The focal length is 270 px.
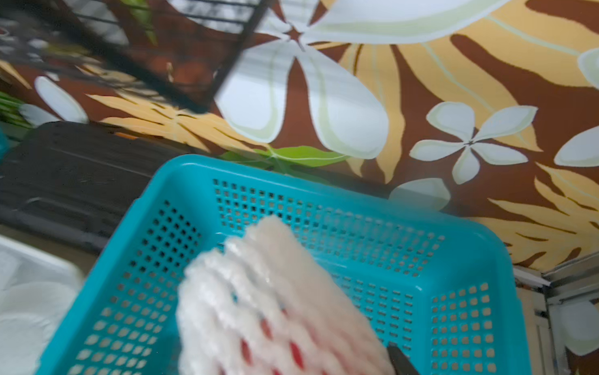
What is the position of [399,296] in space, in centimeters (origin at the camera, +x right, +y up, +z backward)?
(12.0, -12.3, -32.0)

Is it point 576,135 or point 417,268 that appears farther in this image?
point 417,268

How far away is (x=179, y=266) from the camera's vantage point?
1.015 feet

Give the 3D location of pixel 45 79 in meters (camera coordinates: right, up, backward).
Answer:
(-0.328, 0.129, -0.363)

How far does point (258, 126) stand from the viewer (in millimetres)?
315

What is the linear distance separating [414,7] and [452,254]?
0.21 metres

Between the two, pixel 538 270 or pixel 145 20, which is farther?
pixel 538 270

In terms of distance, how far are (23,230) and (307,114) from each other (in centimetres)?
33.5

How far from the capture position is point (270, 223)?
99mm

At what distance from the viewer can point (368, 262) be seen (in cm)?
32.7

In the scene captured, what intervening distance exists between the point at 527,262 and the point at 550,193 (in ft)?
0.47

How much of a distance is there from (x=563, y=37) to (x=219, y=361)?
250 mm

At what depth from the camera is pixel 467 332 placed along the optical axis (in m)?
0.25

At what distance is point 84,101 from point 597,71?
0.53 metres

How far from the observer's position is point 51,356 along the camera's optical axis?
195 millimetres

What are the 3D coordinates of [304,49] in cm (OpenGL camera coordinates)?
(0.4, 10.4, -23.1)

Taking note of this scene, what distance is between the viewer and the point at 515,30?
18.0cm

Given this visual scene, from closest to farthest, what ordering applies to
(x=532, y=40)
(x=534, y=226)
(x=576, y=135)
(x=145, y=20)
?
(x=532, y=40)
(x=576, y=135)
(x=145, y=20)
(x=534, y=226)

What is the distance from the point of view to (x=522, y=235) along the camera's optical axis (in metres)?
0.32

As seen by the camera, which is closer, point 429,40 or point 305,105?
point 429,40

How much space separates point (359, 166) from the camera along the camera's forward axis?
1.037ft

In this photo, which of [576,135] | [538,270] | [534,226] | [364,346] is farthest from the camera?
[538,270]

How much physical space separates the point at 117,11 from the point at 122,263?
211 millimetres
